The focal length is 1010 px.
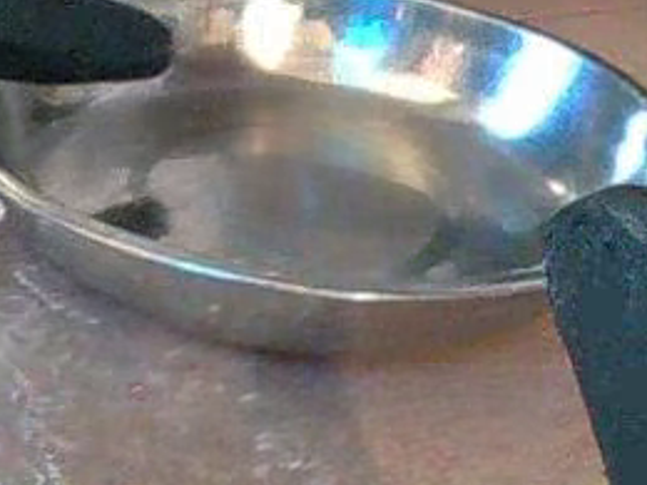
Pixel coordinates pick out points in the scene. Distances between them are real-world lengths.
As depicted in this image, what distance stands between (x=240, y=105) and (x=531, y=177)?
88 mm

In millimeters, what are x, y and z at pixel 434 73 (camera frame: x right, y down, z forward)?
(33, -52, 312)

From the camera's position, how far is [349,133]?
1.005 ft

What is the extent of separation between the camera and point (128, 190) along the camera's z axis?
265 mm

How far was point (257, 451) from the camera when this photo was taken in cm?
19.5

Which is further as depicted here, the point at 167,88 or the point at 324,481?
the point at 167,88

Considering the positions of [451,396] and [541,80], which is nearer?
[451,396]

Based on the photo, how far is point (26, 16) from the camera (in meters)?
0.23

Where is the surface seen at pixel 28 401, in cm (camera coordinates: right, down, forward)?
(-5.9, 3.2, 19.7)

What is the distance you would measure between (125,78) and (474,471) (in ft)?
0.43

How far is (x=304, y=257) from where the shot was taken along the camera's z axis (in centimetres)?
25.1

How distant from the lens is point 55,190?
0.25 metres

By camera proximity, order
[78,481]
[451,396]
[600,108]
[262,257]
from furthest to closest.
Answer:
[600,108] > [262,257] > [451,396] > [78,481]

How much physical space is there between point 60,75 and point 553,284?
17.2cm

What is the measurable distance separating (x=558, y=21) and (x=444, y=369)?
22.7 centimetres

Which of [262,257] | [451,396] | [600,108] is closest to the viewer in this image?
[451,396]

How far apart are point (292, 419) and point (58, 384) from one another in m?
0.05

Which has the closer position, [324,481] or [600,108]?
[324,481]

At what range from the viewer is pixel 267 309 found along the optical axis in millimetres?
191

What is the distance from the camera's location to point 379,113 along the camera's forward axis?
1.024 feet

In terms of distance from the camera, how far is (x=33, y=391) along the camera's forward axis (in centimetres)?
20.0

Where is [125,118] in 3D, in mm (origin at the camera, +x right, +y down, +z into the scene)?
(-58, -36, 286)

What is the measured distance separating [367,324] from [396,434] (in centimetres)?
2.6
